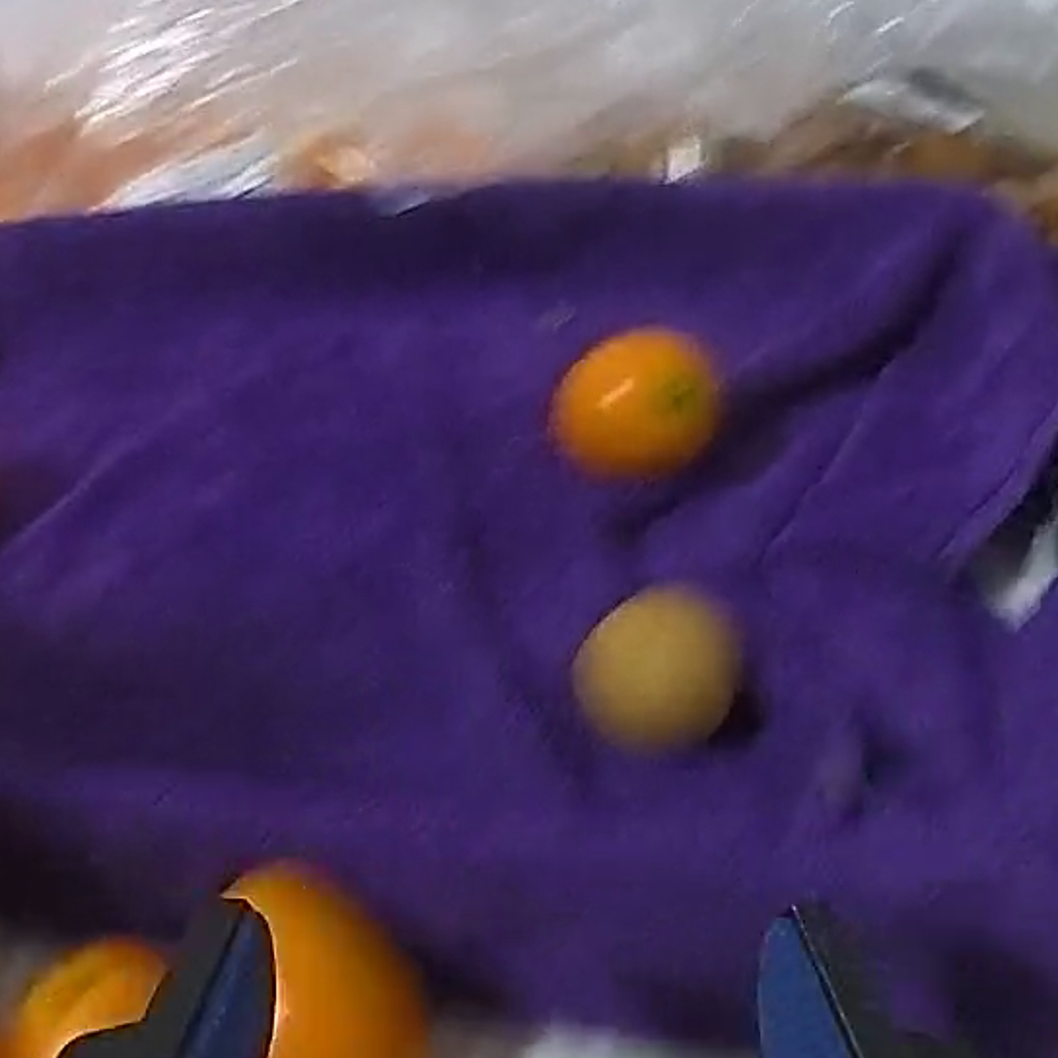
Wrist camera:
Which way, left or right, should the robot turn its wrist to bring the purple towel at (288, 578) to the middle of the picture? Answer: Left.
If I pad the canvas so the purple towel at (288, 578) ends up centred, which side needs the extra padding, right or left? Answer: Left.
